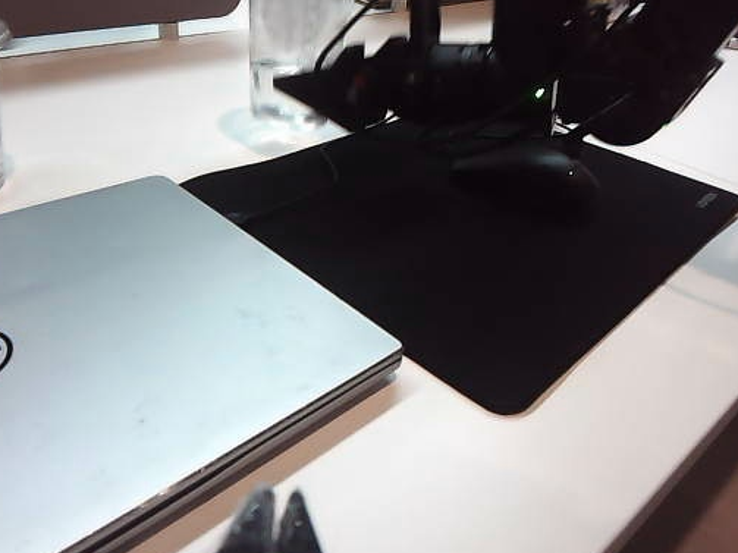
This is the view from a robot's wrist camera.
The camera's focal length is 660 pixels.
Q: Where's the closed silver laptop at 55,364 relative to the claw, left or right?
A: Left.
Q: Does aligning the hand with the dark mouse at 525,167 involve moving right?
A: Yes.
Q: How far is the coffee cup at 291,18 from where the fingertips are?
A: 44.2 cm.
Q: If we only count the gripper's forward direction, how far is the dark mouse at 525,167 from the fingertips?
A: 40.2 cm.
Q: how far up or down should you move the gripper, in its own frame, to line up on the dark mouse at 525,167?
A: 11.0 cm down.
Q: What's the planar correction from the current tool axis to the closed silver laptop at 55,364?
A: 11.8 cm left, 10.6 cm down.
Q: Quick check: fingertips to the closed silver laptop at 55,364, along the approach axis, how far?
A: 16.4 cm.
